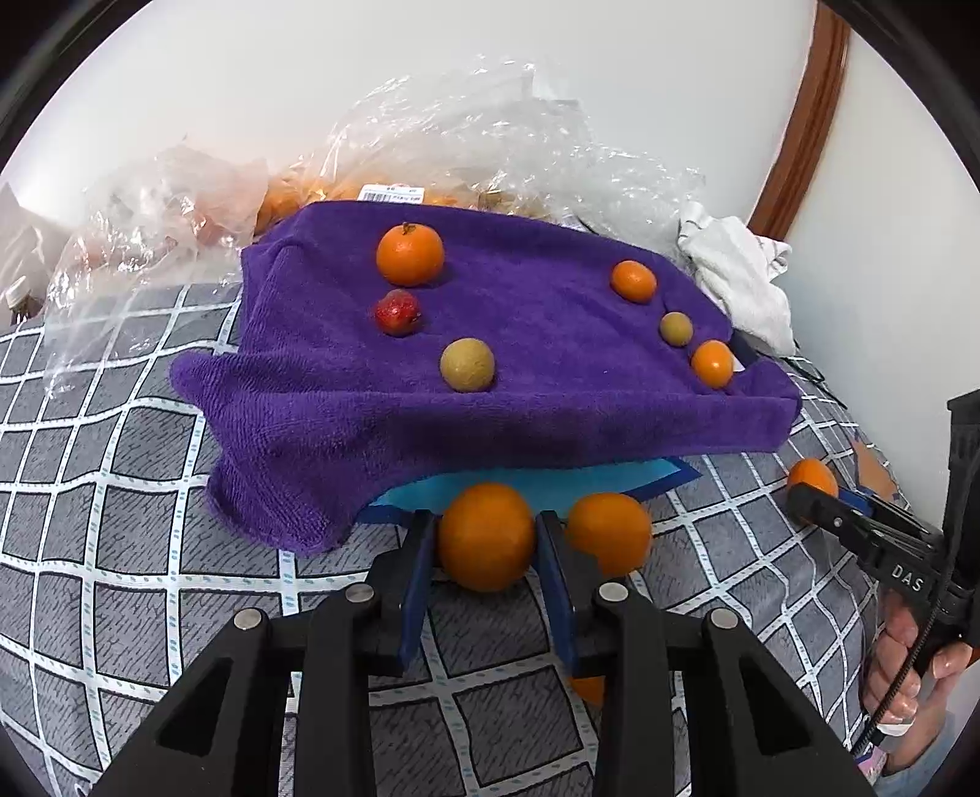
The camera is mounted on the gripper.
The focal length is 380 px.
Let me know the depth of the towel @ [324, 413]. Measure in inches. 3.9 in.
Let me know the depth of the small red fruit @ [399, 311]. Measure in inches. 6.9 in.
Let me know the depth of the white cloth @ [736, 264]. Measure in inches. 12.6 in.
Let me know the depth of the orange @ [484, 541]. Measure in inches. 4.1 in.
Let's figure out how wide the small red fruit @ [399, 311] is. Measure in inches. 0.9 in.
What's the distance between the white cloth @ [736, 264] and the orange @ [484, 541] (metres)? 0.412 m.
